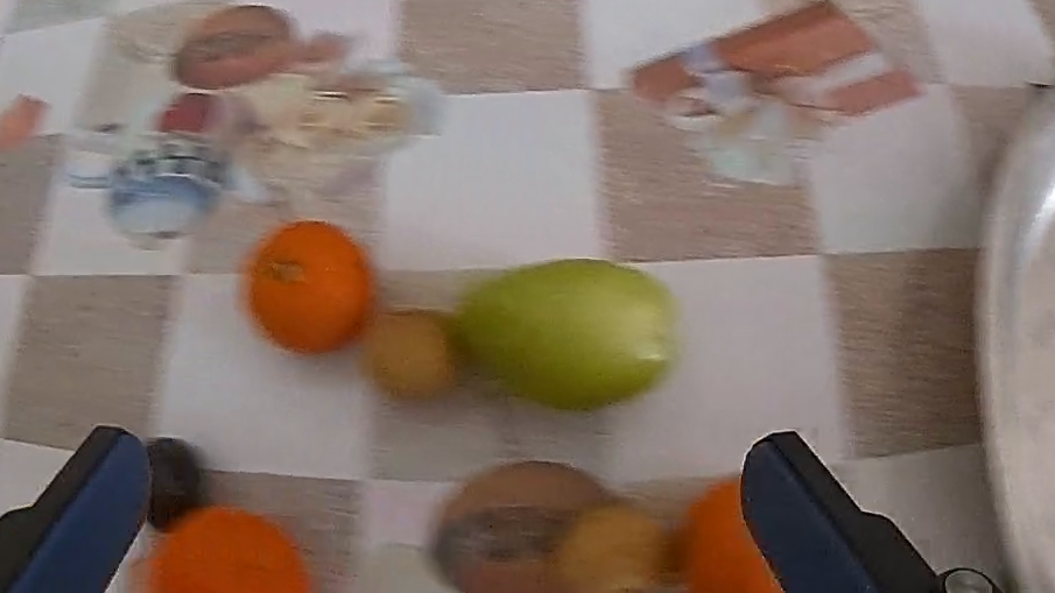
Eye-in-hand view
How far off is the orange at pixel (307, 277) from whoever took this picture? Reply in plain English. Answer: The scene depth at the orange at pixel (307, 277) is 183 millimeters.
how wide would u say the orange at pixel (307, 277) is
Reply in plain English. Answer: The orange at pixel (307, 277) measures 34 millimeters across.
